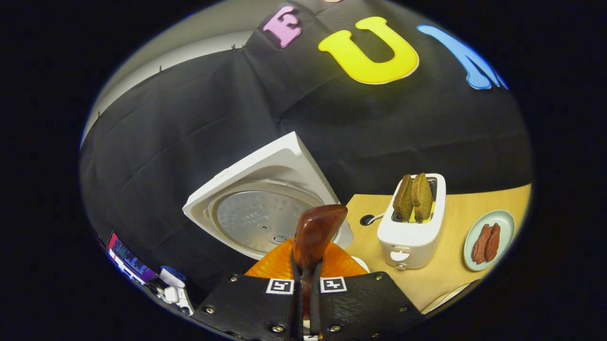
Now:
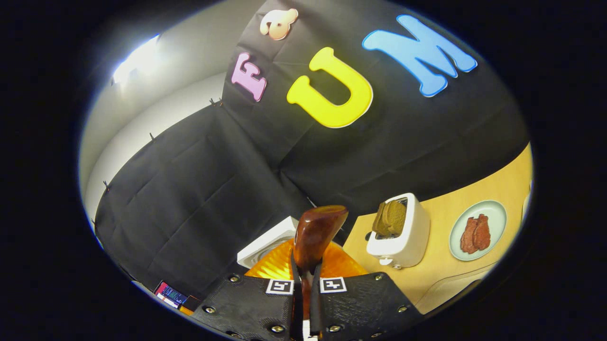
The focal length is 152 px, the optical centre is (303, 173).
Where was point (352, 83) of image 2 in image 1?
[399, 48]
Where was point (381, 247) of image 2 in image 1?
[398, 234]
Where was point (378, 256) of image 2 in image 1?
[391, 247]
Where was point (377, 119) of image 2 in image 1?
[413, 89]
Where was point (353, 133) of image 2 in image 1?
[381, 96]
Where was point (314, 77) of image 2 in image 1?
[357, 34]
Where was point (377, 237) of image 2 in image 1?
[394, 218]
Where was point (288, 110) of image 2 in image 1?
[314, 58]
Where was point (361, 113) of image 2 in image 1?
[401, 76]
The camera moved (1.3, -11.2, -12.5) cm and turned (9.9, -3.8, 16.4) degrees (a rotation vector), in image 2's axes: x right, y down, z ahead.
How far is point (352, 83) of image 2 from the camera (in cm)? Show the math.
Match in image 1: (399, 48)
Lens distortion: too large to triangulate
Depth by eye ~ 41.4 cm
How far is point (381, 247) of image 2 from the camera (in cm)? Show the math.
Match in image 1: (398, 234)
Lens distortion: too large to triangulate
Depth by eye ~ 30.0 cm
